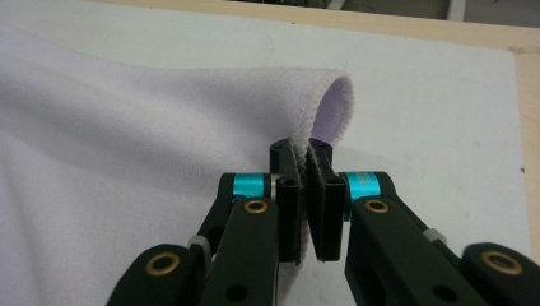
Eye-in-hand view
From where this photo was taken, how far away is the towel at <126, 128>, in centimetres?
16.8 centimetres
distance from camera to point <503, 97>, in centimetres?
19.8 centimetres
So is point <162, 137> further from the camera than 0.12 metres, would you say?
yes
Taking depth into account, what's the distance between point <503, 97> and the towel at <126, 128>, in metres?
0.259 metres
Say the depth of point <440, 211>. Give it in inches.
6.1 inches
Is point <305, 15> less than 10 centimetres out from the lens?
no
